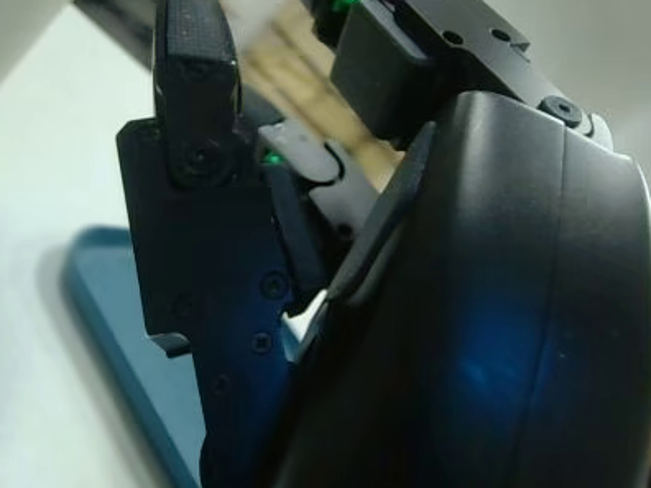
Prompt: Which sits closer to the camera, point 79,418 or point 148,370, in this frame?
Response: point 79,418

